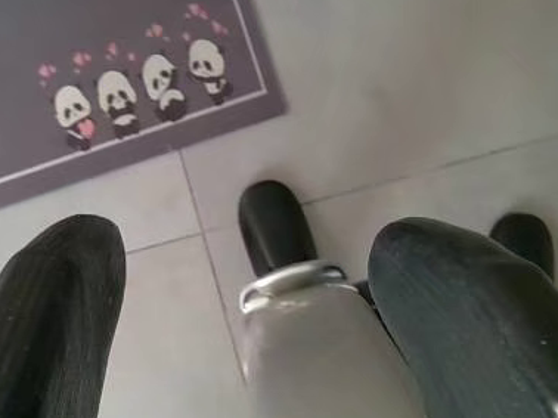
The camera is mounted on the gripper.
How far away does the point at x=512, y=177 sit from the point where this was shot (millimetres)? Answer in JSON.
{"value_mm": 669}
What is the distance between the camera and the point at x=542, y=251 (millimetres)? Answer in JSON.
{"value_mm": 662}
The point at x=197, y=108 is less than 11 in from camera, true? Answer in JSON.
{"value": false}
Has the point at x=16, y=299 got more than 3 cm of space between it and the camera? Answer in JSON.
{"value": true}
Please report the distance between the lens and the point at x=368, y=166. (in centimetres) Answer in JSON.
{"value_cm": 65.2}
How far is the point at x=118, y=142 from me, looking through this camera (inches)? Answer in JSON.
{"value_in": 24.4}
